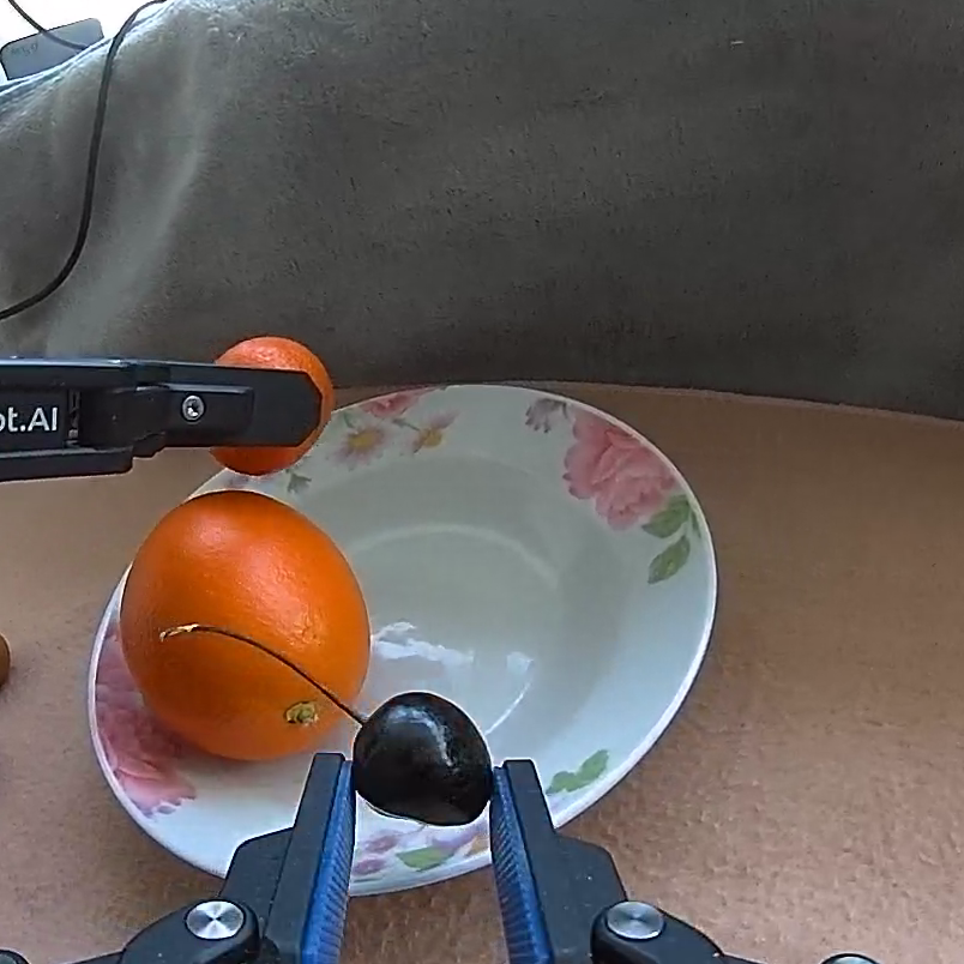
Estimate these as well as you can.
If this camera image were flipped horizontally once, which side of the dark cherry near [423, 764] would the big orange near [238, 564] be on: left or right?

right

Viewing this photo the right way up, on which side of the big orange near [238, 564] does the dark cherry near [423, 764] appear: right or left?

right

With focus locked on the big orange near [238, 564], does the dark cherry near [423, 764] sit in front of the focus or behind the focus?

in front of the focus

With view-space z negative in front of the camera, would the big orange near [238, 564] or the dark cherry near [423, 764] have a z of smaller magnitude? Answer the dark cherry near [423, 764] or the big orange near [238, 564].

the dark cherry

Would the claim that the dark cherry near [423, 764] is larger than the big orange near [238, 564] be incorrect for the real objects?

yes

